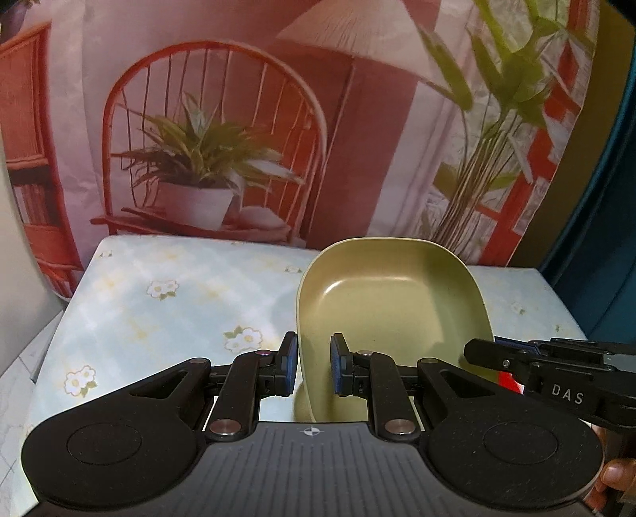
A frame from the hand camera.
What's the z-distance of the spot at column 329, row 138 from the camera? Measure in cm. Around 43.9cm.
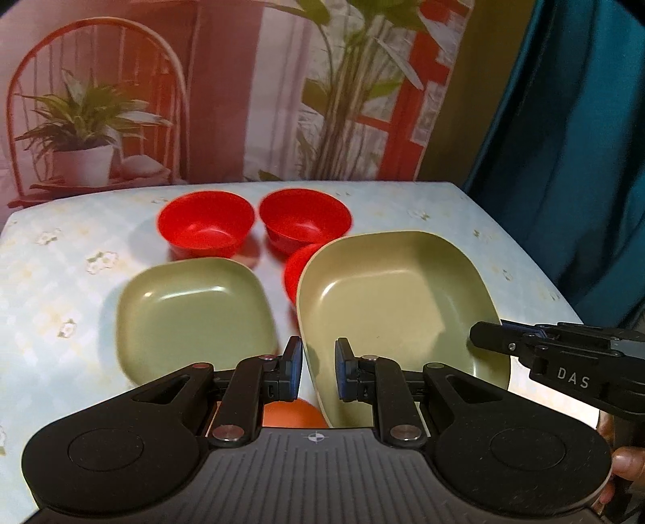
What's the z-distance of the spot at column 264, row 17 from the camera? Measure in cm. Around 34.8cm.
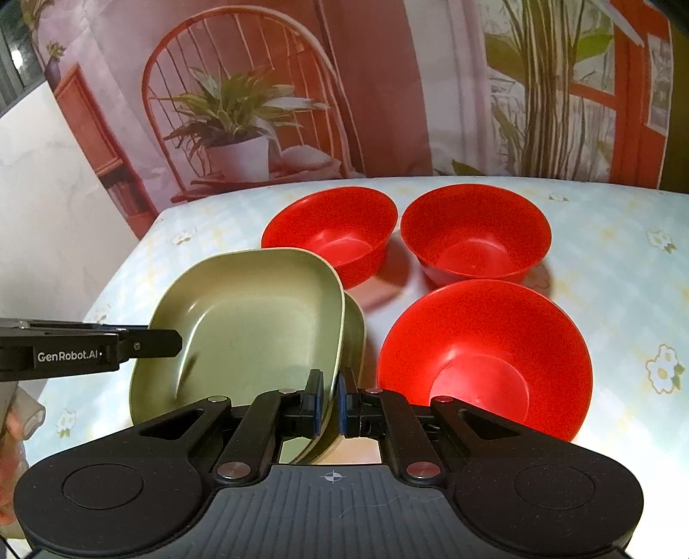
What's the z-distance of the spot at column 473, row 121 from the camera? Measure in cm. Around 35.7cm.
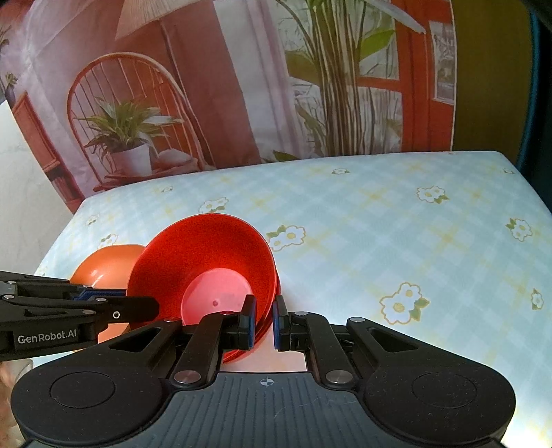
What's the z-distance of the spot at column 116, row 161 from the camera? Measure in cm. Around 58.4cm.
